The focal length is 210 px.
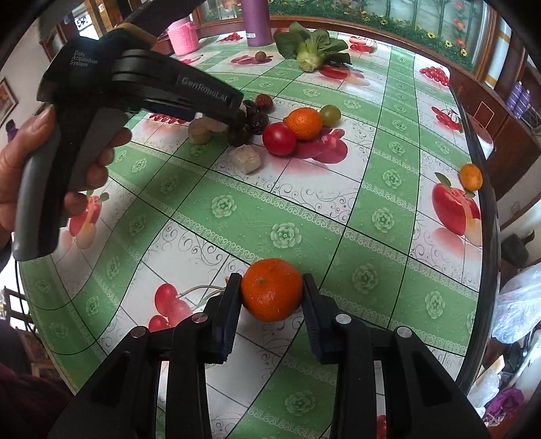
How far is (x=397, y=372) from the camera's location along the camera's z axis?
46 millimetres

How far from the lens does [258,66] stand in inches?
11.64

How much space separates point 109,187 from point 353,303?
28.4 centimetres

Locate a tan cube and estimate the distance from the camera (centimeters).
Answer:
(245, 157), 16.4 centimeters

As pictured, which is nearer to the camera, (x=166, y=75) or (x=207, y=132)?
(x=166, y=75)

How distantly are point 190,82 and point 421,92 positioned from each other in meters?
0.397

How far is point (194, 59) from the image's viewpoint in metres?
0.369

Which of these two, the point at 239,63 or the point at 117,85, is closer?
the point at 117,85

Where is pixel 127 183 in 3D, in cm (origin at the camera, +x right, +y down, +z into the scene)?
(-16.2, -4.9, 19.6)

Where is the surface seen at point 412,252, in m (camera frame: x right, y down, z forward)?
(0.115, 0.022, 0.136)

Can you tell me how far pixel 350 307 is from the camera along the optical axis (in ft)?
0.413

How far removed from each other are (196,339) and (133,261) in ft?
0.431

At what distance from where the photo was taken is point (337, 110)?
7.36 inches

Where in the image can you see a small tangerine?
[471,177]

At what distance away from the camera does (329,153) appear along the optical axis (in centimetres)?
18.5

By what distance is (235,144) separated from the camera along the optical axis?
0.190 m

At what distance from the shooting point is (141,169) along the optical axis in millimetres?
203

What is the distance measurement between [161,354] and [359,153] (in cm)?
21.6

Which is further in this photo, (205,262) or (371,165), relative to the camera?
(371,165)

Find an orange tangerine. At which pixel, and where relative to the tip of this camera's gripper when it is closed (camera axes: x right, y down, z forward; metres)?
(271,289), offset (0.000, -0.006, -0.035)
